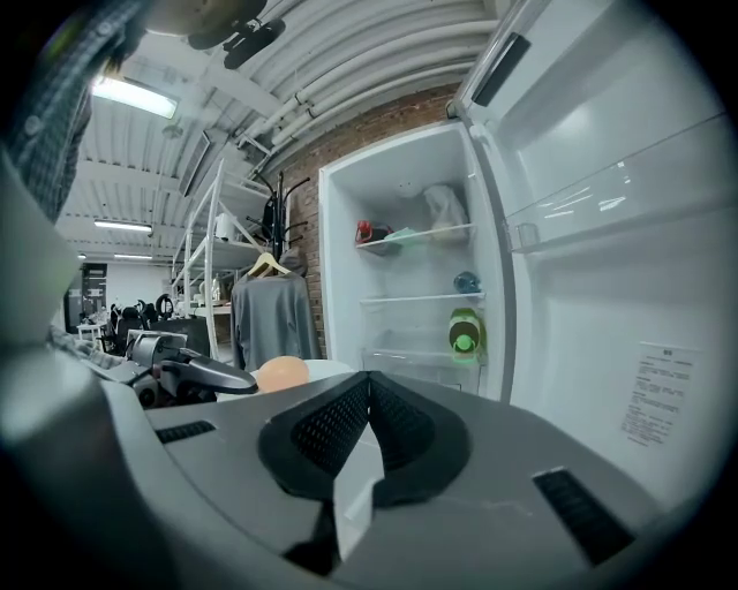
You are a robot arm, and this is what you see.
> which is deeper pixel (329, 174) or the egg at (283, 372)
Pixel (329, 174)
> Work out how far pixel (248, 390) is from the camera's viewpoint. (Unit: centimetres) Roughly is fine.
14 centimetres
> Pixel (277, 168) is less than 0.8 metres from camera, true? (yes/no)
No
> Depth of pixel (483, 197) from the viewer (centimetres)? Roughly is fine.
30 centimetres
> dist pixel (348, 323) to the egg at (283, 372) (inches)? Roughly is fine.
15 inches
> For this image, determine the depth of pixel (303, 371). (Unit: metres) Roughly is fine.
0.18 metres
